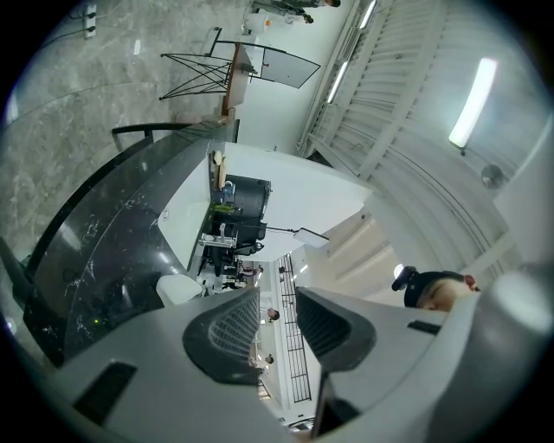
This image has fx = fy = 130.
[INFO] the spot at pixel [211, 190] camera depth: 2.3 ft
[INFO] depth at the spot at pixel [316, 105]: 10.5 ft
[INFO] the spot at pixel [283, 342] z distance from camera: 14.4 ft
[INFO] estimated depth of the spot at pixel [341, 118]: 8.6 ft
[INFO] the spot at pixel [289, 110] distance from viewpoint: 11.3 ft
